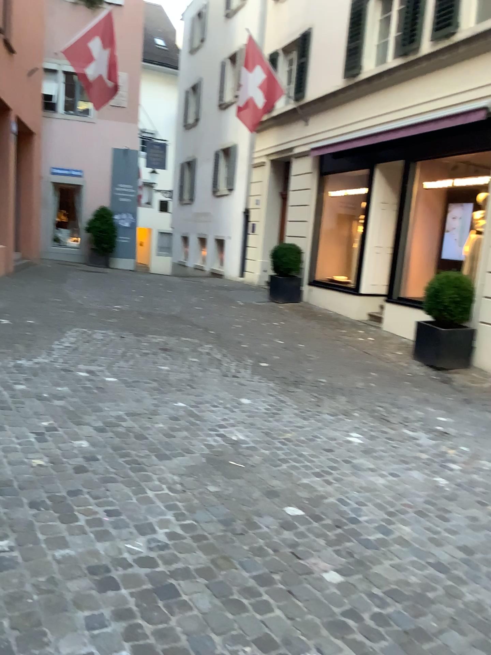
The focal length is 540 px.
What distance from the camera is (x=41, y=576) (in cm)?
196

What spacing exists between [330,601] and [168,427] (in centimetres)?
190

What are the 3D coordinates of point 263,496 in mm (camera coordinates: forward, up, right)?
(2971, -963, 103)

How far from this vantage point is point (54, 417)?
3588 mm

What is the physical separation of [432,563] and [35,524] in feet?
5.98

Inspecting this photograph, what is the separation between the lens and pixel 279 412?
4.63 metres

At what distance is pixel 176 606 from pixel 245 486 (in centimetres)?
115

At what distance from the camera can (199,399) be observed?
182 inches

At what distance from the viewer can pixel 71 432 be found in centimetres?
338

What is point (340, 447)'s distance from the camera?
402 cm

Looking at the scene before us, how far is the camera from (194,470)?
10.3ft

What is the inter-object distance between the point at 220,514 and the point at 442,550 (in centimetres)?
114

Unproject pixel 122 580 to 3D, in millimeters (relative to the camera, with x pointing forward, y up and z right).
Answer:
(2018, -968, -453)

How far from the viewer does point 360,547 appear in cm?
261

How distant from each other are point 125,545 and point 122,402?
2018 millimetres

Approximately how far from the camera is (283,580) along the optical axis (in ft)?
7.29

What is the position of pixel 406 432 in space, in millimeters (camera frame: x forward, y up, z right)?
(4699, -970, 1403)
